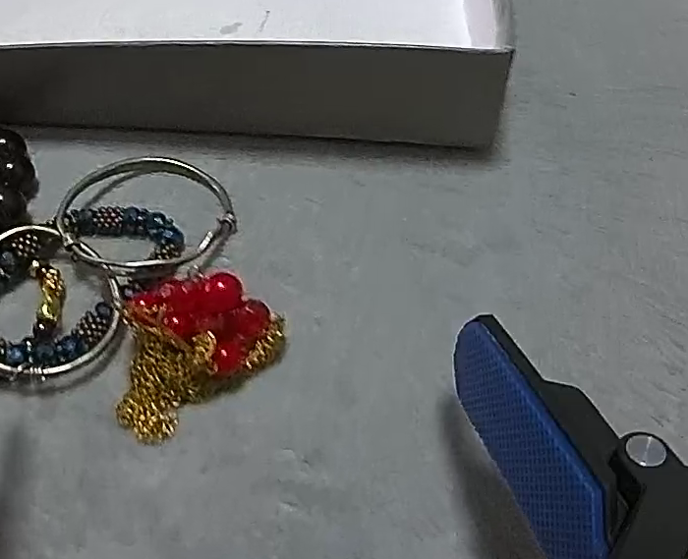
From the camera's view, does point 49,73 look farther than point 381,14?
No

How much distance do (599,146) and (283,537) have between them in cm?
15.1

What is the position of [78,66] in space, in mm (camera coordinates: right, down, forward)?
(-80, -64, 163)

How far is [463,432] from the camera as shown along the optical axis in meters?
0.135

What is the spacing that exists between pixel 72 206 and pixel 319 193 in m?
0.076

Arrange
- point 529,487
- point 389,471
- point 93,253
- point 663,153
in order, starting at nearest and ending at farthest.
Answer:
point 529,487
point 389,471
point 93,253
point 663,153

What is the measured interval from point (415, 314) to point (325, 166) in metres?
0.057

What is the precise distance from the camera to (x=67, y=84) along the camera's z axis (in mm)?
170

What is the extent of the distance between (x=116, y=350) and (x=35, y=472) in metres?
0.038

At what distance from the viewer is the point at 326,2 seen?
0.229 m

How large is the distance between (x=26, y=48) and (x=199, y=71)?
5.7 centimetres

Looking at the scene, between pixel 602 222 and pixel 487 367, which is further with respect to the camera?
pixel 602 222

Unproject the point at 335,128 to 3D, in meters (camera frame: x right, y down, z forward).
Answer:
(-0.002, -0.045, 0.179)

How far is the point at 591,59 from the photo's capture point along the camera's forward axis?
21.5cm

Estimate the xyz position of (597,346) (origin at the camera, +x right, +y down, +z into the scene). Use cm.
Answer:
(6.6, 1.9, 14.7)

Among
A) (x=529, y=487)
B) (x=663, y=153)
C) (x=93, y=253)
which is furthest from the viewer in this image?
(x=663, y=153)

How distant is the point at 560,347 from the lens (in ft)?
0.484

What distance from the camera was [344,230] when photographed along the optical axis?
6.61 inches

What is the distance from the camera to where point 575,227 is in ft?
0.554

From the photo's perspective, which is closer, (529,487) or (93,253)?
(529,487)

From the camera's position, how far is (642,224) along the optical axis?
16.9cm

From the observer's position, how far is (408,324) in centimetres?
15.2

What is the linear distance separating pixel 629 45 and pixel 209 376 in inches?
8.26
